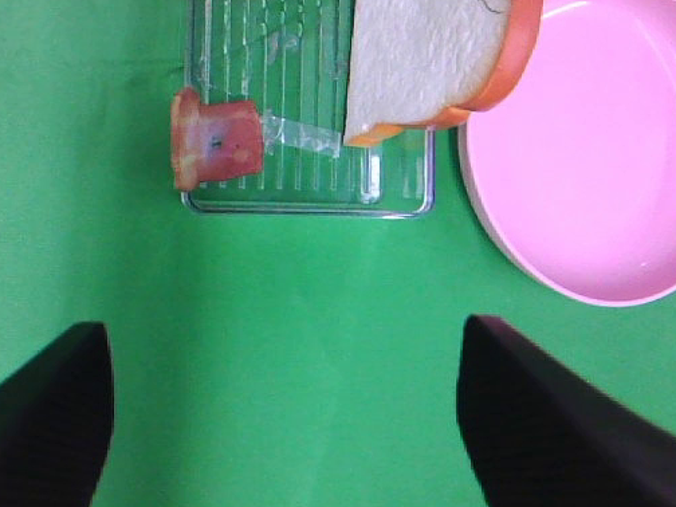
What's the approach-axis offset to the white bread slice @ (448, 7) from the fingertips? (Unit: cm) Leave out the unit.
21.6
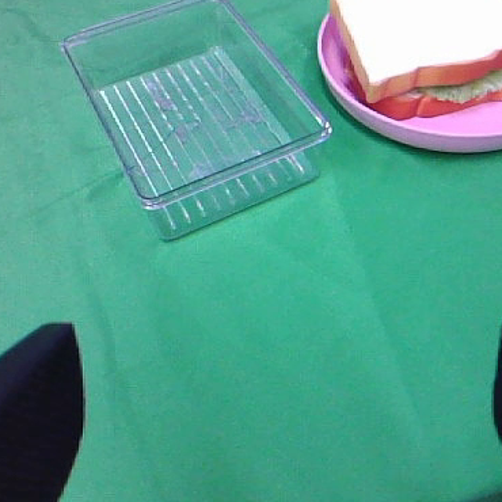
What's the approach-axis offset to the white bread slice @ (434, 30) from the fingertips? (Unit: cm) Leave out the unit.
39.7
